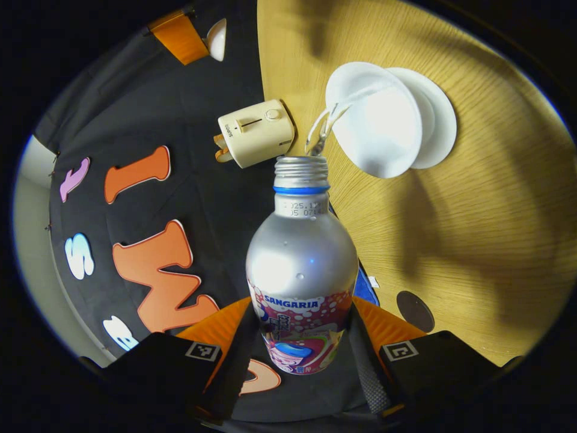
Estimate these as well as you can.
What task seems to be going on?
The gripper seems to be holding a bottle, perhaps to move it or set it down.
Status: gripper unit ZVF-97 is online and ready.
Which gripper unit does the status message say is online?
ZVF-97
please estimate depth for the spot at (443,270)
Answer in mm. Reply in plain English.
It's 136 mm away.
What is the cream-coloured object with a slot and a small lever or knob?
It looks like a small toy toaster.
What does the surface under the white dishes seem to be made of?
It seems to be made of light wood or a wood-look material.
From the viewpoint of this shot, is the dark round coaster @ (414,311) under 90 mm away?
nope
